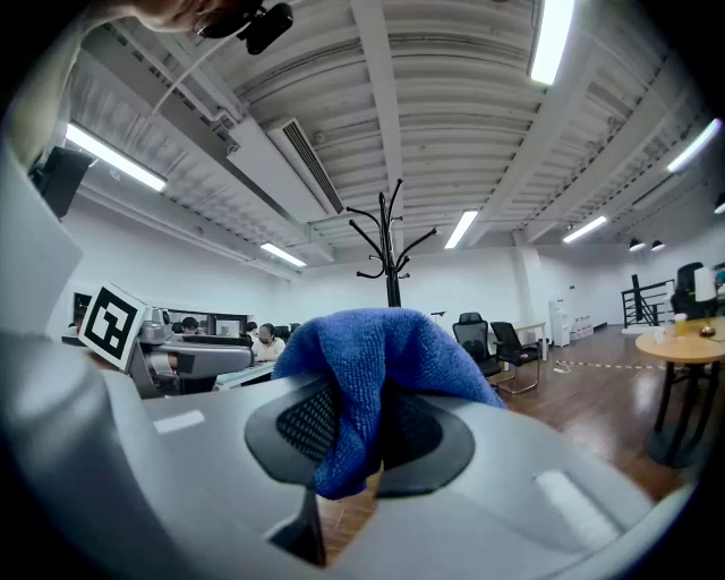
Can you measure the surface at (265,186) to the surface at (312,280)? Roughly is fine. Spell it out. two hundred eighty-eight centimetres
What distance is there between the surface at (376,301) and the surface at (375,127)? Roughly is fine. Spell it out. three hundred twenty centimetres
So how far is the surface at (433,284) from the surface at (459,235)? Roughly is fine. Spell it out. one hundred forty-six centimetres
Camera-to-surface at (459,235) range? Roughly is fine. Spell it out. two hundred thirty-nine centimetres
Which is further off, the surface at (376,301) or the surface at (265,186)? the surface at (376,301)
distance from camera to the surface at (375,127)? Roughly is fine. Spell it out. one hundred twenty-eight centimetres
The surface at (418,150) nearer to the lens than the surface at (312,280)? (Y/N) Y
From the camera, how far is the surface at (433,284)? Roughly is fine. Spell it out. three hundred sixty-three centimetres
